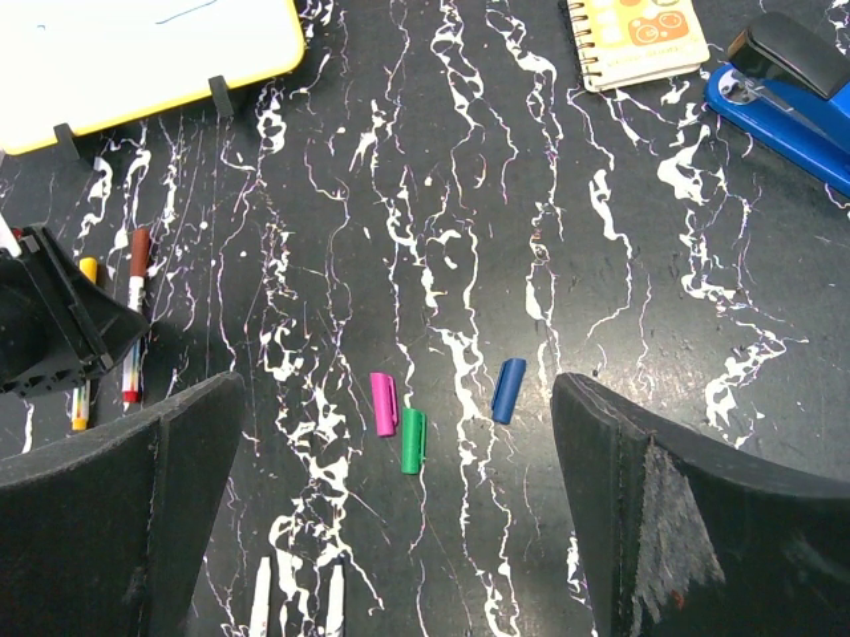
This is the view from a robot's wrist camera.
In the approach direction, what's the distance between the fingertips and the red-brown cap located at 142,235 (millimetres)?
249 mm

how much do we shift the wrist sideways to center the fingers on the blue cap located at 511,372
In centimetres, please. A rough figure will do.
right: 6 cm

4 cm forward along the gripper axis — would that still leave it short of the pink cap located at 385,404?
yes

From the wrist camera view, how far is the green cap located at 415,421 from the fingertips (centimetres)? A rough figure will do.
19 cm

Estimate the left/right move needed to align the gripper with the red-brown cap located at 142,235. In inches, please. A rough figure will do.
left: 9 in

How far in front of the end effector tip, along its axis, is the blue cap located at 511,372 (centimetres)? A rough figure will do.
10 cm

